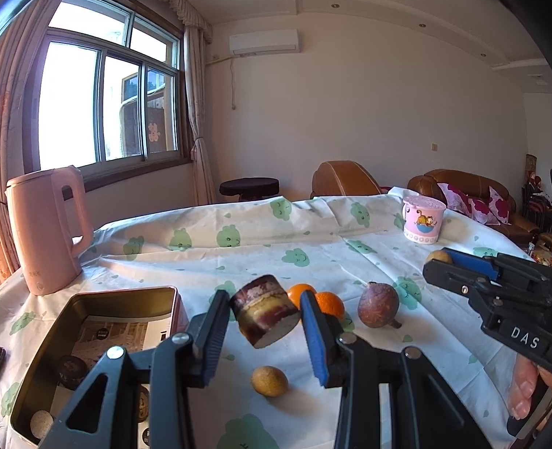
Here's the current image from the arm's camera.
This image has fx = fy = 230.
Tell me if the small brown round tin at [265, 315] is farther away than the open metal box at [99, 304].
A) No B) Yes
A

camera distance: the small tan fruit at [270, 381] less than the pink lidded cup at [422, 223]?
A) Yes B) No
A

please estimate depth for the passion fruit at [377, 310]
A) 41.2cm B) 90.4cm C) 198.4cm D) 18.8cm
D

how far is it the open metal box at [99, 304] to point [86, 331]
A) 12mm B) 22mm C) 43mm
C

